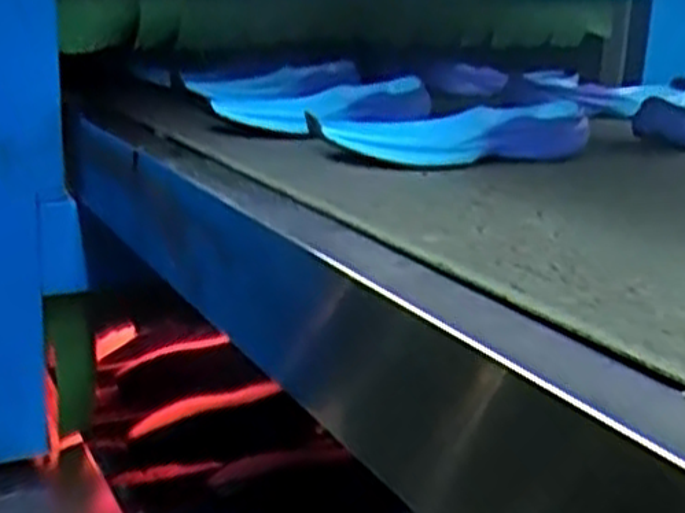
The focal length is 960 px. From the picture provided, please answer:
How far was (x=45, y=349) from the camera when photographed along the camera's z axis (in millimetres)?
999

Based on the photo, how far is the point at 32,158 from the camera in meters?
0.890

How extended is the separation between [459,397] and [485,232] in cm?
68.9

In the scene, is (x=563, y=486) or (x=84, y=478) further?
(x=563, y=486)

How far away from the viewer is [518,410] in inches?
50.11

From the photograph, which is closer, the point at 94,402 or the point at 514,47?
the point at 94,402

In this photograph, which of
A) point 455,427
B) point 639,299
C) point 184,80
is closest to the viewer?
point 639,299

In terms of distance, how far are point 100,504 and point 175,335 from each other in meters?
0.348

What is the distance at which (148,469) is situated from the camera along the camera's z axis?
1146 millimetres

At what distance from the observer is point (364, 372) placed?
1.161 meters

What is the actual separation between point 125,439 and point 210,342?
0.202 m

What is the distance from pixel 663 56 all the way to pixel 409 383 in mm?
583

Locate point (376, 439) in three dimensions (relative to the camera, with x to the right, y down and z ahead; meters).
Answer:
(0.044, 0.235, 1.235)

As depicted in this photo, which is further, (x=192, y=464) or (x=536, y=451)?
(x=536, y=451)

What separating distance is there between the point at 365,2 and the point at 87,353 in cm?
55.3

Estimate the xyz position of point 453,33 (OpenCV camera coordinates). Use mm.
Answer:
(143, -287, 1242)

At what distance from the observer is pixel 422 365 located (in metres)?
1.180

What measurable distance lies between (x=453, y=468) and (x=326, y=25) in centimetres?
60.2

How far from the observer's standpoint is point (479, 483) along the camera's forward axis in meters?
1.300

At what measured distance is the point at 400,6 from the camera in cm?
123.6

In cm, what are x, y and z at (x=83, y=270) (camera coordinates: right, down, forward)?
(-27.5, 1.5, 100.9)

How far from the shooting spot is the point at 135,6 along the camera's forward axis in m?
1.018

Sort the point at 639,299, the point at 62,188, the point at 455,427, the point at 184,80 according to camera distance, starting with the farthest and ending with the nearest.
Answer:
the point at 455,427 → the point at 184,80 → the point at 62,188 → the point at 639,299
